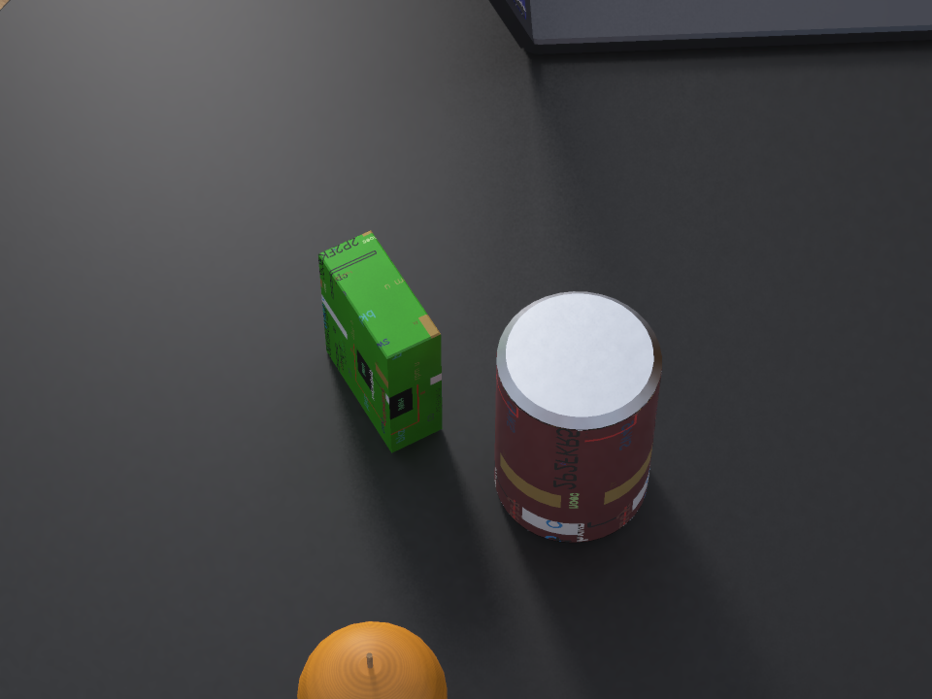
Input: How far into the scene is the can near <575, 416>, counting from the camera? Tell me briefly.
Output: Estimated at 106 cm.
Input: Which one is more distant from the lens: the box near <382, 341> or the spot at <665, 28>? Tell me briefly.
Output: Probably the spot at <665, 28>.
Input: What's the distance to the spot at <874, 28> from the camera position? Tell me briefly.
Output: 131 cm.
